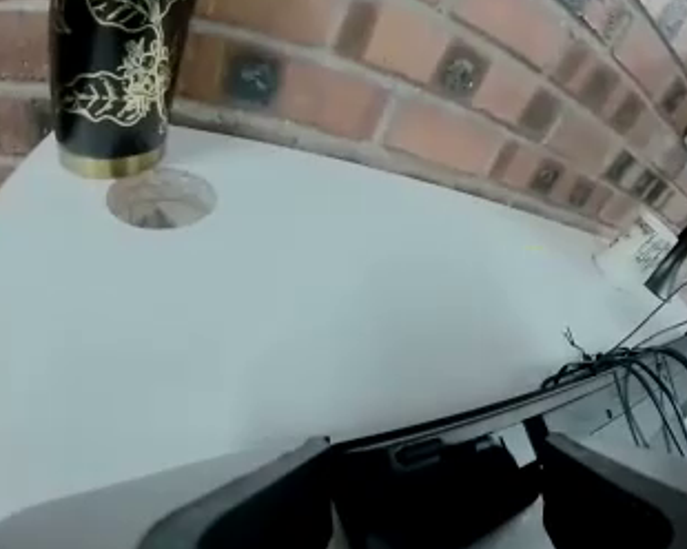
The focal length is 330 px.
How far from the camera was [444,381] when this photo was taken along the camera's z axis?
0.495 feet

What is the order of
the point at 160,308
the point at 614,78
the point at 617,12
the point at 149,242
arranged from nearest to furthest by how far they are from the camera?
the point at 160,308 → the point at 149,242 → the point at 617,12 → the point at 614,78

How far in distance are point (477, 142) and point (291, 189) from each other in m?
0.189

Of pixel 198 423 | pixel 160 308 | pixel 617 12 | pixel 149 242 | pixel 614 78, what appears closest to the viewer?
pixel 198 423

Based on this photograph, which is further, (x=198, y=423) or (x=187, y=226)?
(x=187, y=226)

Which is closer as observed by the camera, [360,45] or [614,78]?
[360,45]

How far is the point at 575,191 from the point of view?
14.13 inches

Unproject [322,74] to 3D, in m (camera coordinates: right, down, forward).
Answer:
(-0.021, -0.149, 0.235)

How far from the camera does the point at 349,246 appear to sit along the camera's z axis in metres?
0.203

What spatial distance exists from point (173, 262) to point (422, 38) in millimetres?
229

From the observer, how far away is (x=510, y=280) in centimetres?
23.7

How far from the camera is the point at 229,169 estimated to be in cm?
22.2

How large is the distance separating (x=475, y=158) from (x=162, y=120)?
0.879ft

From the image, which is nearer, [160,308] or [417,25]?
[160,308]

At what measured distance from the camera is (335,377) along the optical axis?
138 mm

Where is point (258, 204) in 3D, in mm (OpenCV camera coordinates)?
(-52, -42, 205)

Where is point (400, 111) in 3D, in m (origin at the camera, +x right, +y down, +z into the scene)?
(0.042, -0.138, 0.265)

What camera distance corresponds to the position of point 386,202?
0.840 feet

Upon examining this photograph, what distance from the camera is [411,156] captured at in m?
0.298

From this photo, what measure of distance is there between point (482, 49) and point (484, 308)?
21.4 cm

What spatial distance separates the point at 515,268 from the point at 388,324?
0.484 feet

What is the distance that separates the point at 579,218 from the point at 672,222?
0.314 metres

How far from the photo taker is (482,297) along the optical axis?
0.209 meters
